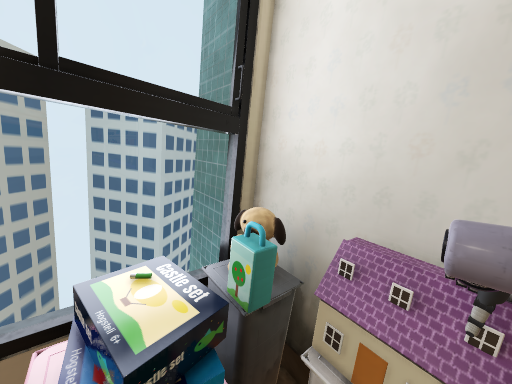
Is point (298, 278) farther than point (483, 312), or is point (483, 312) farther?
point (298, 278)

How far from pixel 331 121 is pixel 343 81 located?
139mm

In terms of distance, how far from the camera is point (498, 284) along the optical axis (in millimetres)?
213

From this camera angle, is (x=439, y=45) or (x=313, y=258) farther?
(x=313, y=258)

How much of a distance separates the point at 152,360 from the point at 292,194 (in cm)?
73.0

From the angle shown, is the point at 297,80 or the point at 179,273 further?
the point at 297,80

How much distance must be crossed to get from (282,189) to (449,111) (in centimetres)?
61.5

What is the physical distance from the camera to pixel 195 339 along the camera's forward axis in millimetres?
403

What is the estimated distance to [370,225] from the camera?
67.0 cm

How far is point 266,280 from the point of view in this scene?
2.115 feet

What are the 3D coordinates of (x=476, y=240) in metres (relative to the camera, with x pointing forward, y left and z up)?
(0.223, -0.245, -0.054)

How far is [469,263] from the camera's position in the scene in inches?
8.79

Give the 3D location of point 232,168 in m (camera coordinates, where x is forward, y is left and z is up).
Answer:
(1.050, 0.123, 0.123)

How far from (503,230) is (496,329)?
299mm

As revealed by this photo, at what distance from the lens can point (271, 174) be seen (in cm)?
102.2

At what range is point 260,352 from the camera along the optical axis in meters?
0.754

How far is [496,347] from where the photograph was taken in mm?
343

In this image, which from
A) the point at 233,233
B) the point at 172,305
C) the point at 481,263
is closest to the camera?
the point at 481,263

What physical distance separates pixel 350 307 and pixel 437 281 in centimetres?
19.5

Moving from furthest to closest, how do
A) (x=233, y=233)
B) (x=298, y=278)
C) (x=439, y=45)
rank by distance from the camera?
(x=233, y=233), (x=298, y=278), (x=439, y=45)

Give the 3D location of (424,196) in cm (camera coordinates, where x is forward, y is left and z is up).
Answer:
(56.1, -47.0, -1.3)

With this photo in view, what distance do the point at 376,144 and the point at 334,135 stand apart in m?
0.155

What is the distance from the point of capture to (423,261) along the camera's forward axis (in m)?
0.525
